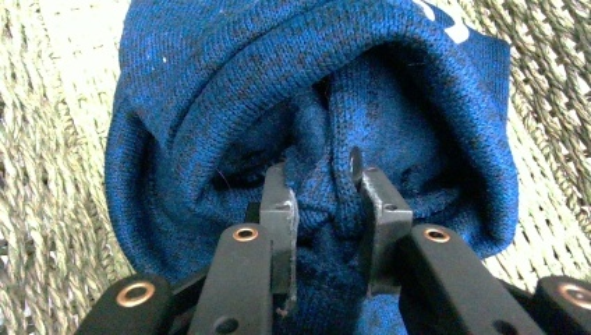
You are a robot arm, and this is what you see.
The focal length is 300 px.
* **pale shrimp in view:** False.
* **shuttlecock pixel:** Not in frame.
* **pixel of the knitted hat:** (209, 105)
